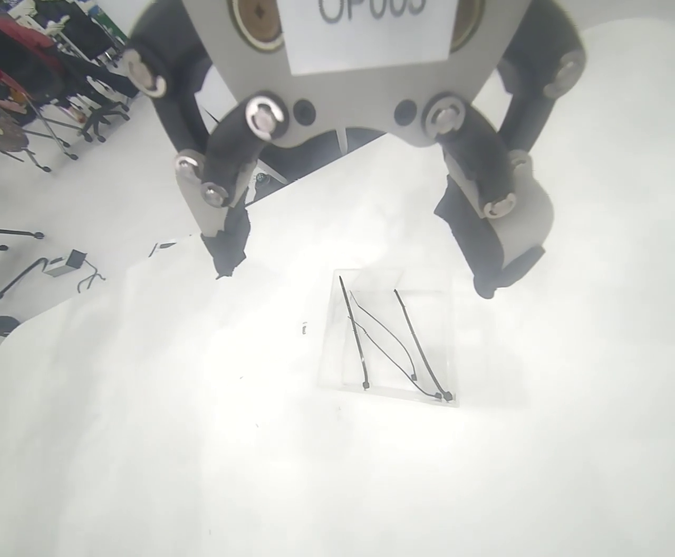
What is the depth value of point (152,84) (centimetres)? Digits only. 6.5
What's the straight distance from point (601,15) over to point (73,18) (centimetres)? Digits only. 545.0
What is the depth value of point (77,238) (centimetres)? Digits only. 190.1
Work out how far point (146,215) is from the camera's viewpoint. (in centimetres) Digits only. 172.0
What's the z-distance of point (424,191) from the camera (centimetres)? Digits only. 25.6
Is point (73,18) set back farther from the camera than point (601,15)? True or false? True.
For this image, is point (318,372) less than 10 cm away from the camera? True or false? False.
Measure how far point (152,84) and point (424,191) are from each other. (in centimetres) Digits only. 23.8
